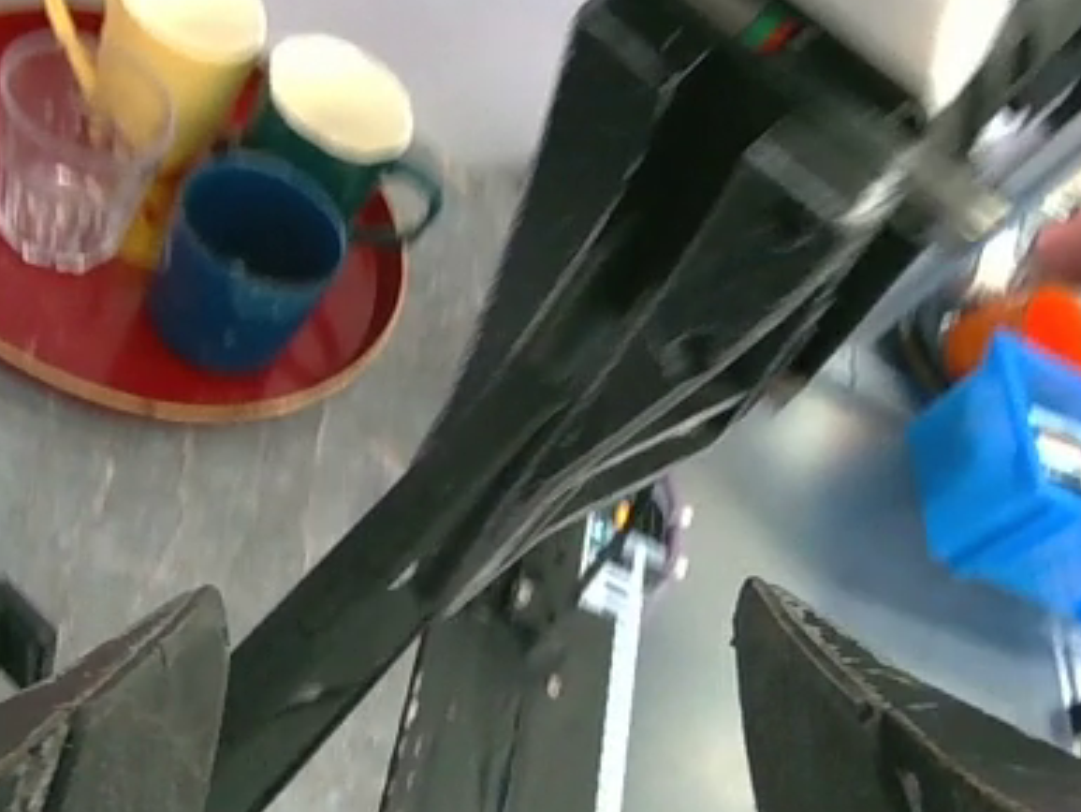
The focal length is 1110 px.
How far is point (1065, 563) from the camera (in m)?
0.818
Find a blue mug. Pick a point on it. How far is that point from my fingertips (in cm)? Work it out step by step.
Where the fingertips would meet: pixel (481, 608), depth: about 14.9 cm
Blue mug: pixel (256, 243), depth: about 60.0 cm
Forward = object depth - fingertip depth = 60.0 - 14.9 = 45.1 cm
Right of the fingertips: about -12.7 cm
Down from the fingertips: about -14.3 cm
Straight-line distance = sqrt(forward^2 + right^2 + down^2) = sqrt(45.1^2 + (-12.7)^2 + (-14.3)^2) = 49.0 cm
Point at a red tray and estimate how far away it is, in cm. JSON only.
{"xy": [74, 332], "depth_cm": 57.1}
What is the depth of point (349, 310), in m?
0.667
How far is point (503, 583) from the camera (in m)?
0.617
